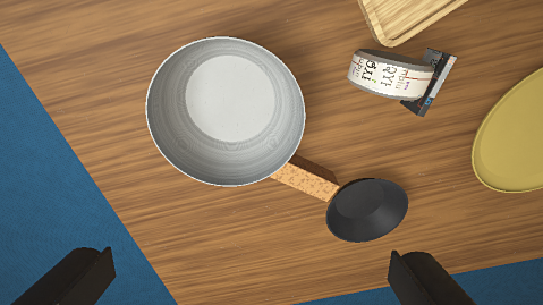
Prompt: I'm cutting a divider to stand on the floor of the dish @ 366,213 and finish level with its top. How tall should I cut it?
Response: 3.2 cm

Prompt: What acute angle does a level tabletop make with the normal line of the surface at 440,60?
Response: 1 degree

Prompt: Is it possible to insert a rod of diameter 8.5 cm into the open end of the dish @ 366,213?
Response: Yes

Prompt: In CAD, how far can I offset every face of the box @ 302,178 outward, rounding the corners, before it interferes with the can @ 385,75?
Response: 12.2 cm

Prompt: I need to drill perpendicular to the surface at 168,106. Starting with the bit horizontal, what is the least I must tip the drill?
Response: 28 degrees

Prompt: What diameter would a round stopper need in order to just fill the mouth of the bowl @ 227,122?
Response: 16.5 cm

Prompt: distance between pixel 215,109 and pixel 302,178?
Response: 14.7 cm

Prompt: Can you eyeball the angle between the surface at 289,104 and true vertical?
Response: 27 degrees

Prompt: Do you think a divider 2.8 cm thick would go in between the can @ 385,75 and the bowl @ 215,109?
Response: Yes

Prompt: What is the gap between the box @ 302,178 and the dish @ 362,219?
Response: 0.8 cm

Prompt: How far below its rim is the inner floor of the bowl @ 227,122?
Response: 6.6 cm

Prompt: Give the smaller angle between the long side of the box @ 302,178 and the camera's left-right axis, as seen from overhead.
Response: 30 degrees

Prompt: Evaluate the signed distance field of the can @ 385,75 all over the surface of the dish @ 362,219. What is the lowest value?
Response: 12.6 cm

